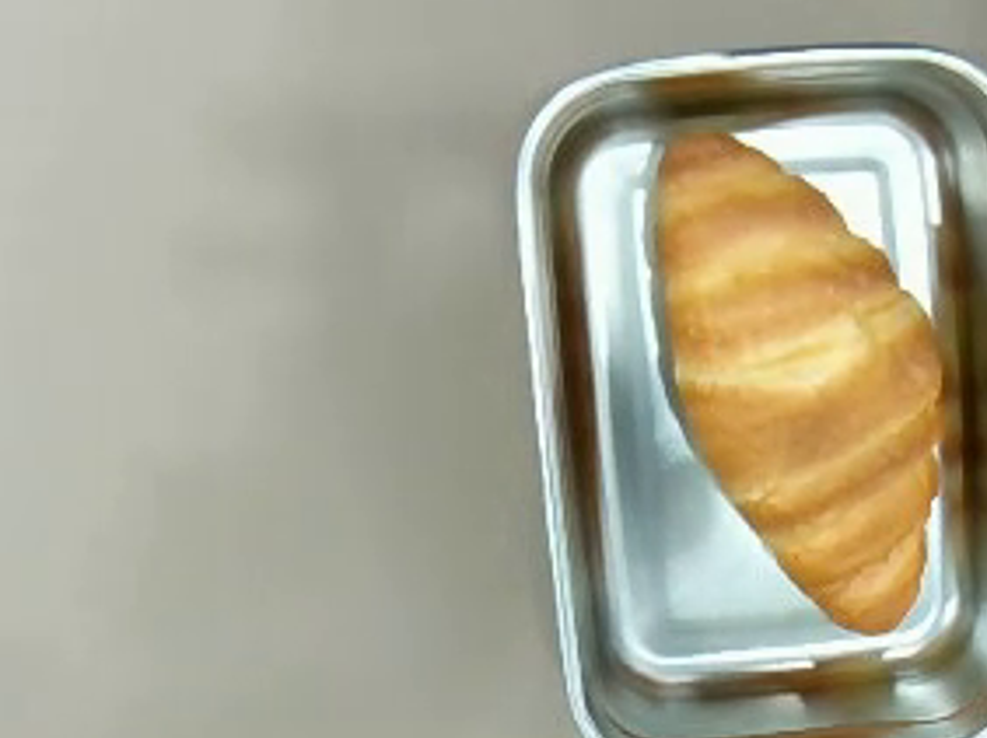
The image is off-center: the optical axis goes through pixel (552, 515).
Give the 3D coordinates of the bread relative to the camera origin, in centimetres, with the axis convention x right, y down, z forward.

(6.4, -3.9, 31.3)

